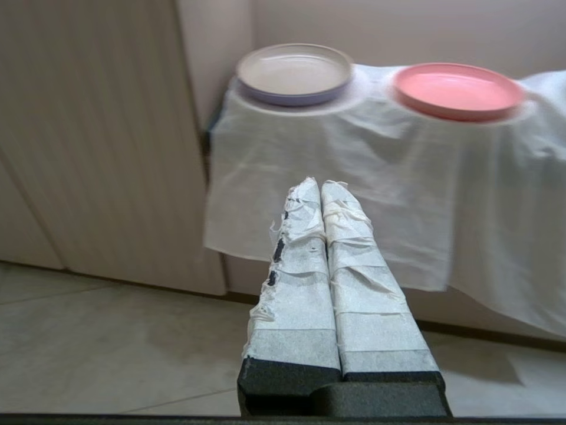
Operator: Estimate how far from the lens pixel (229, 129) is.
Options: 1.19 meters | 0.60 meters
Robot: 0.60 meters
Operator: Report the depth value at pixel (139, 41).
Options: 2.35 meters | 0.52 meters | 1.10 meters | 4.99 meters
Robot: 0.52 meters
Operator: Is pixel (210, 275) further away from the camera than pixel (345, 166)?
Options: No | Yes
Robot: Yes
